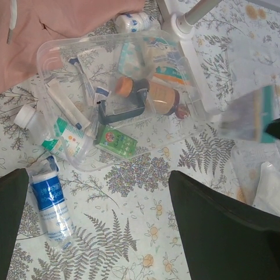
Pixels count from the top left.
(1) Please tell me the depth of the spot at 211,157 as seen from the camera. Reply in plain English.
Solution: Measured from the camera, the spot at 211,157 is 48.6 centimeters away.
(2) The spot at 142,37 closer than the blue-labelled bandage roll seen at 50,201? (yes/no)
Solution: no
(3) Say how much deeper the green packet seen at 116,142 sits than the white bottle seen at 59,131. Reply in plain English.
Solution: Subtracting the depth of the white bottle seen at 59,131 from that of the green packet seen at 116,142 gives 6.9 centimeters.
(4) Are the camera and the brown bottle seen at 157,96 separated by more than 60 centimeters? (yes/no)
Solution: no
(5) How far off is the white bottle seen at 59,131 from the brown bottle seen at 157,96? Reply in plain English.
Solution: The brown bottle seen at 157,96 and the white bottle seen at 59,131 sit about 16.6 centimeters from each other.
